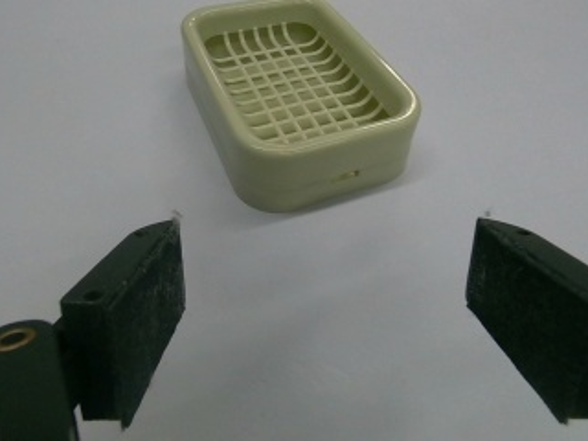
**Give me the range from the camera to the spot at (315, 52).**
8.6 in

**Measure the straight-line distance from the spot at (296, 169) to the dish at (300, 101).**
2.1 in

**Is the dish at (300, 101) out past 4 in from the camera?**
yes

